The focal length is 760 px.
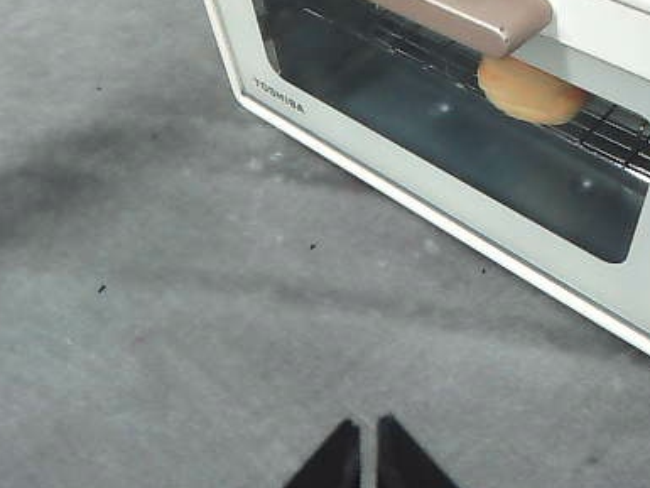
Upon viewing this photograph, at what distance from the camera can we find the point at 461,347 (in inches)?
15.44

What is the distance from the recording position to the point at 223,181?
48.4cm

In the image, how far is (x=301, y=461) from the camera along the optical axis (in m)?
0.367

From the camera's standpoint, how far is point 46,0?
62.7 cm

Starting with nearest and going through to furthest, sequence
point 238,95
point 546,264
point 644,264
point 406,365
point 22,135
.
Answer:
point 644,264, point 546,264, point 406,365, point 238,95, point 22,135

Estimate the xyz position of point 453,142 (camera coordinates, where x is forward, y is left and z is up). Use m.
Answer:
(0.442, -0.075, 0.059)

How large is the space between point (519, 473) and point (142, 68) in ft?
1.265

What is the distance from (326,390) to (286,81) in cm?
17.8

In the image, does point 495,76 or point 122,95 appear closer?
point 495,76

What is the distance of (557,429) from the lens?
0.359 m

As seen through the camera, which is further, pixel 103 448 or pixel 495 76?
pixel 103 448

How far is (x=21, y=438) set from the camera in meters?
0.395

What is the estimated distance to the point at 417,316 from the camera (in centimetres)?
40.6

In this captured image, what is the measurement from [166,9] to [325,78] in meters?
0.201

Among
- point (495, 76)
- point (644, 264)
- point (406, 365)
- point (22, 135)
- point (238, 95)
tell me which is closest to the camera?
point (644, 264)

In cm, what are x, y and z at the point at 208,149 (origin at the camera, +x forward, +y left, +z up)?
(50.3, 7.6, 6.2)

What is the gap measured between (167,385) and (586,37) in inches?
10.51

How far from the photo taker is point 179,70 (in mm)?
555

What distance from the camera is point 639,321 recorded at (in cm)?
34.0

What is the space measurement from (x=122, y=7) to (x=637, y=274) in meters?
0.456

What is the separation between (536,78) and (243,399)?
0.211 meters

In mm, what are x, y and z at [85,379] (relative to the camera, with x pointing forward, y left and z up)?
(411, 127, -72)

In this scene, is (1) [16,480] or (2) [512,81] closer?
(2) [512,81]
